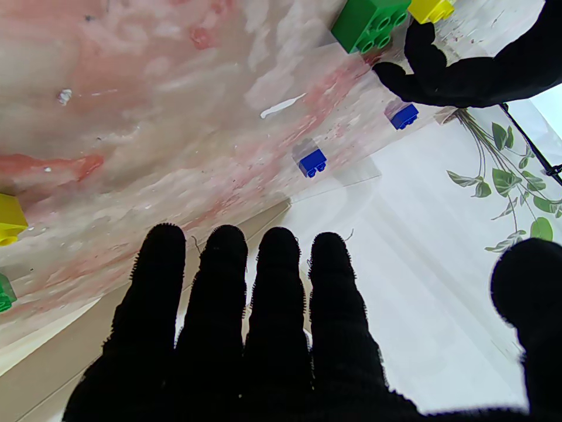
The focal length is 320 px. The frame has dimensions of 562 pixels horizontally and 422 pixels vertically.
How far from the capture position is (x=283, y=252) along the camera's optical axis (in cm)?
11.9

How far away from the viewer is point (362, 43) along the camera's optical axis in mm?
194

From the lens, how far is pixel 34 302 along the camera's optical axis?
0.317 meters

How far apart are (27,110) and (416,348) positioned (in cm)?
67.4

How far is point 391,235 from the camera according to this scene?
0.704 m

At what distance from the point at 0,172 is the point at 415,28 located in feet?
0.858

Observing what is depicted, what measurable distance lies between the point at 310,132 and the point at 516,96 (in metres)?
0.177

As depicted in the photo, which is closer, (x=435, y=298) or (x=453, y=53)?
(x=453, y=53)

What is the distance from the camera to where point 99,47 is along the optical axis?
11.9 cm

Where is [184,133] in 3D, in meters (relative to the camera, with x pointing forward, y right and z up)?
(0.204, -0.062, 0.050)

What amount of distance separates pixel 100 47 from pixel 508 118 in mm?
1204

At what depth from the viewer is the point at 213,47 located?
152 mm

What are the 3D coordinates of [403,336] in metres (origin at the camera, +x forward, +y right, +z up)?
(0.611, 0.232, -0.239)

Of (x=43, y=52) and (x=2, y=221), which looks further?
(x=2, y=221)

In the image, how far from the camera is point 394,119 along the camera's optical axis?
1.689 ft

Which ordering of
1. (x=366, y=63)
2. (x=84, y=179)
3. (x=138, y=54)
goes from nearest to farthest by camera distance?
(x=138, y=54) < (x=84, y=179) < (x=366, y=63)

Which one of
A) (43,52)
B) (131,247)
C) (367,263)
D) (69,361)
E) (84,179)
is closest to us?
(43,52)

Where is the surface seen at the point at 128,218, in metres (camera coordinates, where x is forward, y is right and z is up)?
(0.271, -0.130, -0.007)

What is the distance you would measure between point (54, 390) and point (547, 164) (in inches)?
51.42

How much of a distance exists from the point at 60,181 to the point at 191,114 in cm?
8.2

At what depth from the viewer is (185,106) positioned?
18.0 cm

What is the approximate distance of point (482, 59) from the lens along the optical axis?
229 millimetres

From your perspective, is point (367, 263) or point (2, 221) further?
point (367, 263)
